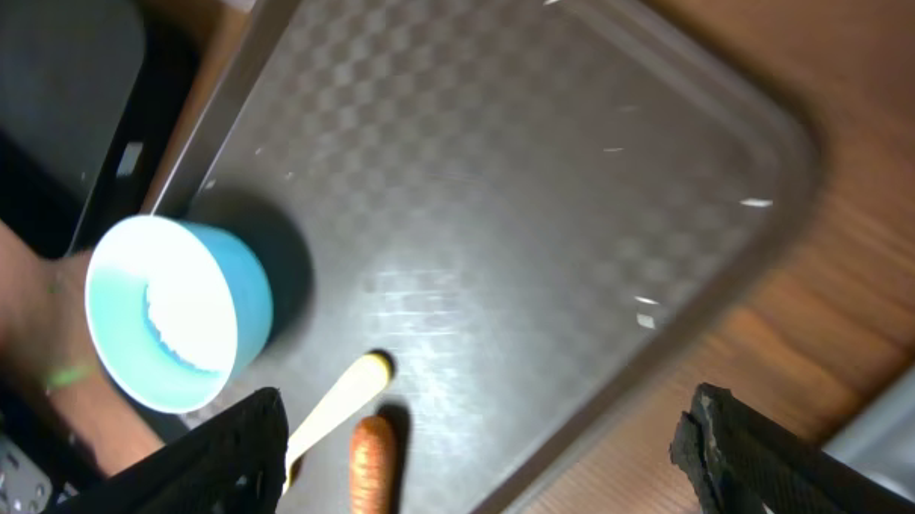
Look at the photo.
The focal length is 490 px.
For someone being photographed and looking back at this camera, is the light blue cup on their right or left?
right
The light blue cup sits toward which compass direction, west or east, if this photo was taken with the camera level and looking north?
west
